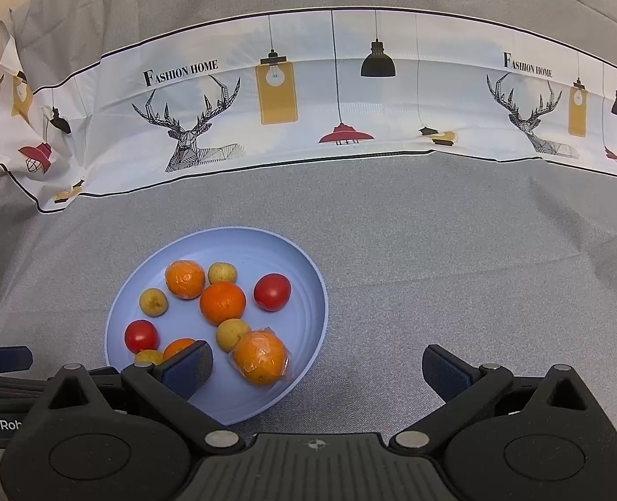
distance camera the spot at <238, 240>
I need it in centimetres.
Somewhere near 31.7 centimeters.
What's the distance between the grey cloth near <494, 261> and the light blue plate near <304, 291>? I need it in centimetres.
The distance is about 19.5 centimeters.
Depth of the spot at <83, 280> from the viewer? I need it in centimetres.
Estimated at 31.3 centimeters.
